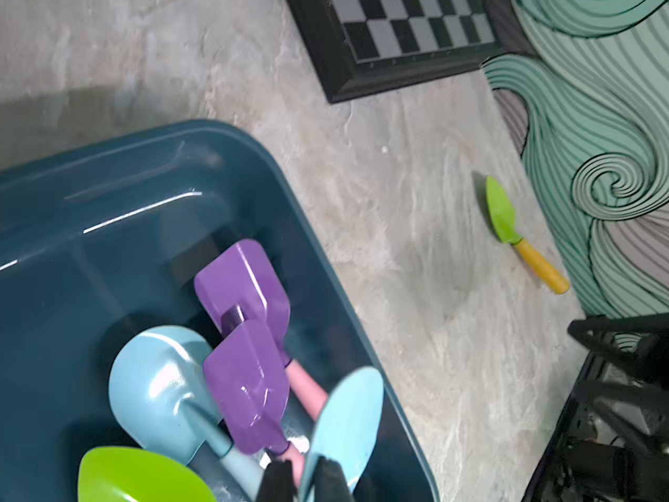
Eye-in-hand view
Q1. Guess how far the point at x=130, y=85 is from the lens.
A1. Measured from the camera, the point at x=130, y=85 is 0.270 meters away.

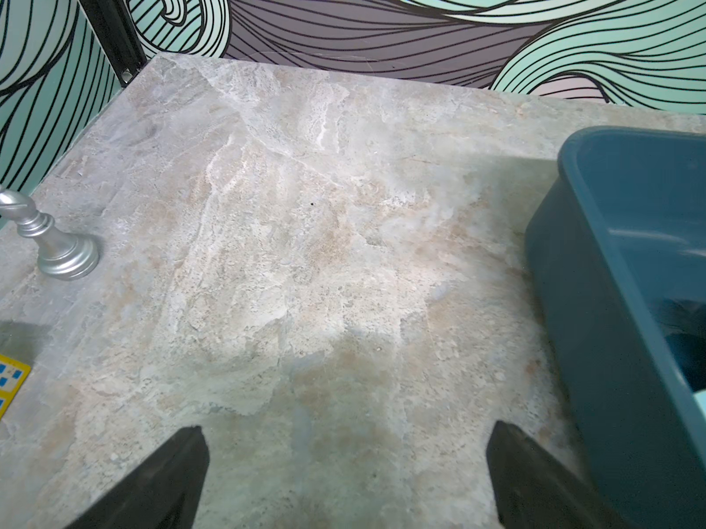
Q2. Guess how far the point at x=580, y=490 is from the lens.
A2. Measured from the camera, the point at x=580, y=490 is 0.066 meters away.

